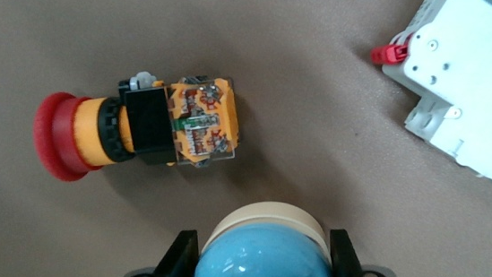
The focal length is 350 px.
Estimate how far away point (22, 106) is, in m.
0.167
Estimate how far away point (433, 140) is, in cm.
12.8
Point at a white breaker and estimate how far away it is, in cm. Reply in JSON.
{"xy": [486, 72], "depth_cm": 12.3}
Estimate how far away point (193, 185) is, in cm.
17.0
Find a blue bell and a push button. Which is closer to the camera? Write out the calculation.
Blue bell: pixel (262, 268), depth ≈ 11.5 cm
Push button: pixel (132, 131), depth ≈ 13.6 cm
Comparison: 11.5 < 13.6
Answer: blue bell
